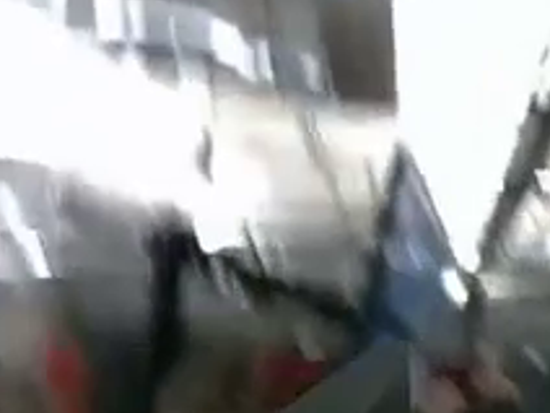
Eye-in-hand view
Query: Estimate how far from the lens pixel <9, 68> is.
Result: 4.15 m.
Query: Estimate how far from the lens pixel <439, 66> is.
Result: 3.80 m.
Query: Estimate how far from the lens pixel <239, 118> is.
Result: 4.40 m.
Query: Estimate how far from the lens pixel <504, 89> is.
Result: 3.84 m.
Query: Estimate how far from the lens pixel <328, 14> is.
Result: 3.67 m.
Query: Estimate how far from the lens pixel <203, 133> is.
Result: 4.38 m.
